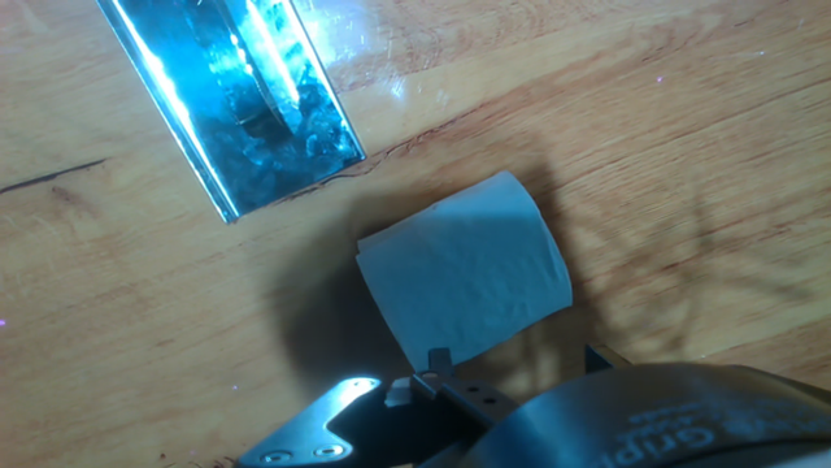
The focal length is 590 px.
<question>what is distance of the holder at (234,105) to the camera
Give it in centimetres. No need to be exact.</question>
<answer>37 centimetres</answer>
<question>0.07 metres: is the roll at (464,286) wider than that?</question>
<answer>Yes</answer>
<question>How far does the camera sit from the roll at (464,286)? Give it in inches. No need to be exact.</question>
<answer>13 inches</answer>
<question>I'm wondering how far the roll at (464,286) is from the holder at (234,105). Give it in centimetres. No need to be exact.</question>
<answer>19 centimetres</answer>
